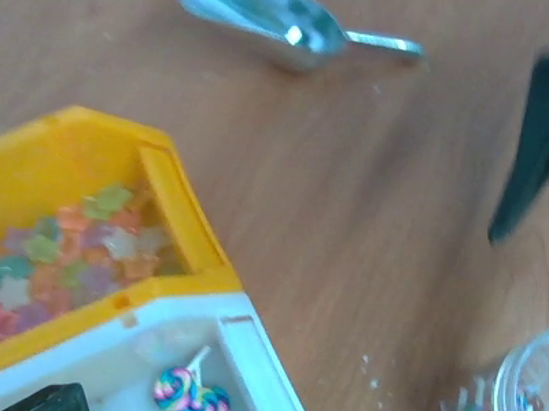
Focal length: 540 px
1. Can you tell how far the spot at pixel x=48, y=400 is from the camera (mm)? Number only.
87
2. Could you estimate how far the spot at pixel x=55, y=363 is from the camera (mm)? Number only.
243
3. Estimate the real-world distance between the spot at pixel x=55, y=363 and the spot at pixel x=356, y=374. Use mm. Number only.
162
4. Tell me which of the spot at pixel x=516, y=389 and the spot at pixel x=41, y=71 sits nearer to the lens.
spot at pixel x=516, y=389
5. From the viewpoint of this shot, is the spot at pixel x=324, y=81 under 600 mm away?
Yep.
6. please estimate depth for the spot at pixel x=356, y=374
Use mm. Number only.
311
